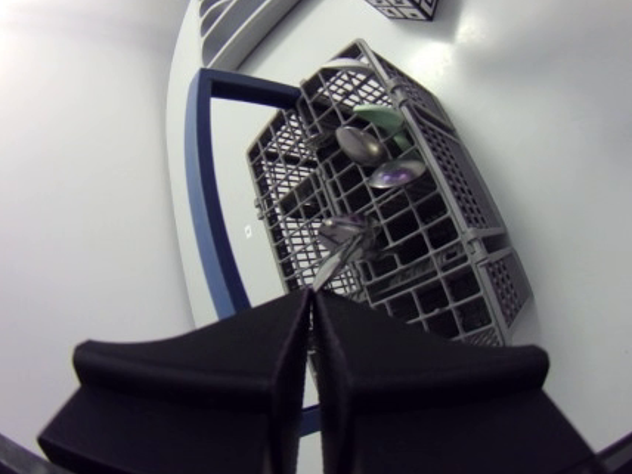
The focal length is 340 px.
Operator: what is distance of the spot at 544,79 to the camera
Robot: It's about 8.2 in away.
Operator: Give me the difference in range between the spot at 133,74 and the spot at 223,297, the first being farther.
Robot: Something like 24.8 in.
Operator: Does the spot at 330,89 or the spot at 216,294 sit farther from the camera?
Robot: That would be the spot at 330,89.
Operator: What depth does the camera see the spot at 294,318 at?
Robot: Roughly 3.0 in from the viewpoint.
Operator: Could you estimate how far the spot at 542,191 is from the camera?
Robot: 8.8 in.
